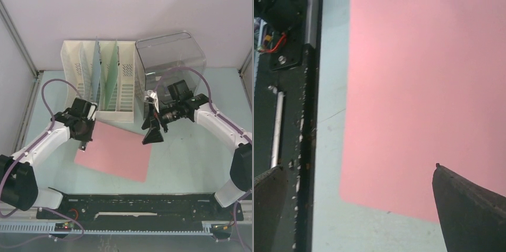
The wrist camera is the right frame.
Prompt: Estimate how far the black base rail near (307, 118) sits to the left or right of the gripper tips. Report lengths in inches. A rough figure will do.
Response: Left by 4 in

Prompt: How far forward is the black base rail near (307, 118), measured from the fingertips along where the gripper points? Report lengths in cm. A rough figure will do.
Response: About 22 cm

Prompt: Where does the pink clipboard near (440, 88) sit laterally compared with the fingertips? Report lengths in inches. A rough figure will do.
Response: Right by 4 in

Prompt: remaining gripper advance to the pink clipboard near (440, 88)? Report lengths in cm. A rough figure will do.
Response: About 15 cm

